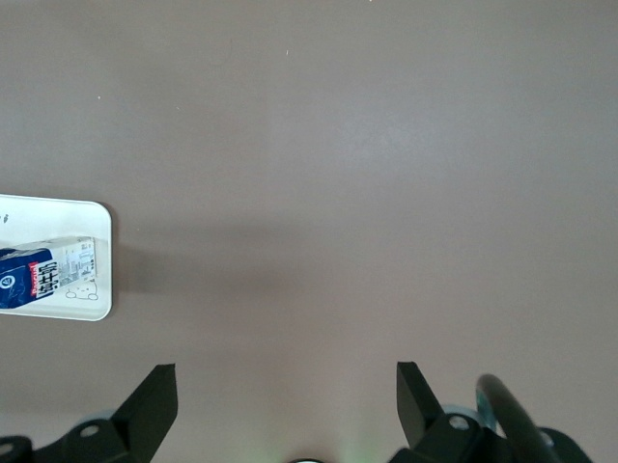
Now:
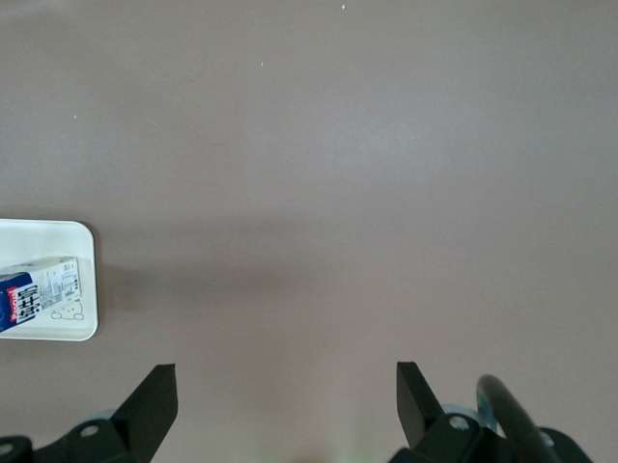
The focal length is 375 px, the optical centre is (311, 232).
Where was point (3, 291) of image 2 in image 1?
[25, 265]
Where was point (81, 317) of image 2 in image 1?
[95, 298]
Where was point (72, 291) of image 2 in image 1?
[89, 271]
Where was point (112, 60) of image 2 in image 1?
[138, 43]
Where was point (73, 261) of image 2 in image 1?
[91, 241]
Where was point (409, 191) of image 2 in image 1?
[427, 185]
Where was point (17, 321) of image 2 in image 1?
[37, 296]
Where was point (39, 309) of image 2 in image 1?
[57, 285]
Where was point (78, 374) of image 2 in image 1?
[89, 354]
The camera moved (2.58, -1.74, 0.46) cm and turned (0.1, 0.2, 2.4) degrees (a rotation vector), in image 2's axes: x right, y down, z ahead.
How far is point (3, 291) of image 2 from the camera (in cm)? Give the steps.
Same point in image 1: (25, 265)
Lens distortion: small
Without the rotation = (25, 265) rotated by (-0.1, -0.2, -2.4) degrees = (25, 278)
Parallax in x = 25 − 3 = 22 px
Pixels from centre = 25 − 311 = -286 px
Depth = (focal length × move right − pixels from centre × move ahead) ÷ parallax = (375 × 2.58 − (-286) × 0.46) ÷ 22 = (967.5 − (-131.56)) ÷ 22 = 1099.06 ÷ 22 = 50.0 cm
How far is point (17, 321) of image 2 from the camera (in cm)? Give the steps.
Same point in image 1: (37, 296)
Lens distortion: small
Without the rotation = (37, 296) rotated by (-0.1, -0.2, -2.4) degrees = (38, 308)
Parallax in x = 38 − 17 = 21 px
Pixels from centre = 38 − 311 = -273 px
Depth = (focal length × move right − pixels from centre × move ahead) ÷ parallax = (375 × 2.58 − (-273) × 0.46) ÷ 21 = (967.5 − (-125.58)) ÷ 21 = 1093.08 ÷ 21 = 52.1 cm
